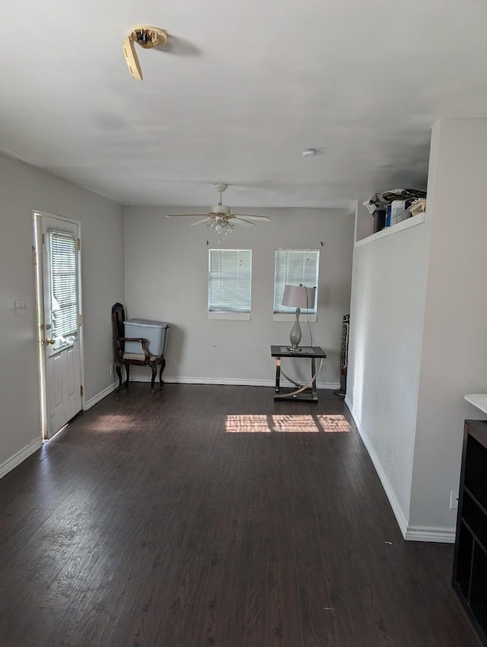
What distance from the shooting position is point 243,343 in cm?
601

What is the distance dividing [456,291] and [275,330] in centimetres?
366

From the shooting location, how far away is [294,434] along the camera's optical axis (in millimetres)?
4277

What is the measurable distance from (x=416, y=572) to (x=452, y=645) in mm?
464

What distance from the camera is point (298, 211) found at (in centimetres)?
574

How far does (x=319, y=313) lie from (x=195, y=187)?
99.2 inches

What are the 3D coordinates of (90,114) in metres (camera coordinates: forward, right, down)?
(2.33, -0.86, -1.18)

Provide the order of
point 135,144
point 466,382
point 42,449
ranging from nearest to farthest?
point 466,382, point 135,144, point 42,449

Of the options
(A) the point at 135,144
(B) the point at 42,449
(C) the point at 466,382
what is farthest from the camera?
(B) the point at 42,449

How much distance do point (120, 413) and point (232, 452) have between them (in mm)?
1634

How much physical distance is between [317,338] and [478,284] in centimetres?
358

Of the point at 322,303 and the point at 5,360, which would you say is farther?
the point at 322,303

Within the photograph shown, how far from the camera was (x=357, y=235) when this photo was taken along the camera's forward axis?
194 inches

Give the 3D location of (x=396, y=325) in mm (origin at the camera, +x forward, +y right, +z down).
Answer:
(3027, 1120, 14)

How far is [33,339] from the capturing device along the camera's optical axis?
145 inches

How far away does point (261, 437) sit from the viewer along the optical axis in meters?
4.19

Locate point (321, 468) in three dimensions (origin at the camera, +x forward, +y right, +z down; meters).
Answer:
(3.55, 0.67, 1.24)

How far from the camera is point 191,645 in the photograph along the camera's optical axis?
185cm

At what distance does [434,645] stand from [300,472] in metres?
1.66

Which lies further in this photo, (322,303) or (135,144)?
(322,303)

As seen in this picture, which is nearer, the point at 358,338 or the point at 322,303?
the point at 358,338

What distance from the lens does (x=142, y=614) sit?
2.00 metres

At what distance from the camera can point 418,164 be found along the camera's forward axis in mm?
3264
